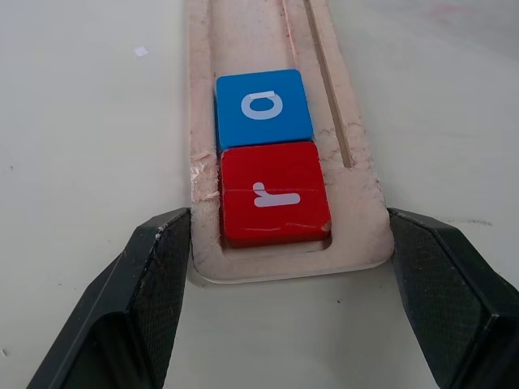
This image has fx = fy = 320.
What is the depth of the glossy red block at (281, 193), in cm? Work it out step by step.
Real size ≈ 3.0 cm
Opposite edges: (222, 198), (324, 190)
Size in the image = sqrt((324 - 222)^2 + (198 - 190)^2) = 102 px
Distance from the camera = focal length * real size / size in the image = 320 * 3.0 / 102 = 9.4 cm
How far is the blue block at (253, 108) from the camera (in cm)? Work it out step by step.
Real size ≈ 3.1 cm
Opposite edges: (216, 113), (306, 103)
Size in the image = sqrt((306 - 216)^2 + (113 - 103)^2) = 91 px
Distance from the camera = focal length * real size / size in the image = 320 * 3.1 / 91 = 10.9 cm
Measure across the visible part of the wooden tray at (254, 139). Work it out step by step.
Real size ≈ 6.0 cm
Opposite edges: (190, 141), (365, 137)
Size in the image = sqrt((365 - 190)^2 + (141 - 137)^2) = 175 px
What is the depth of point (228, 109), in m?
0.110
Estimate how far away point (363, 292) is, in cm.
9.4
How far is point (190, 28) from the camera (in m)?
0.134
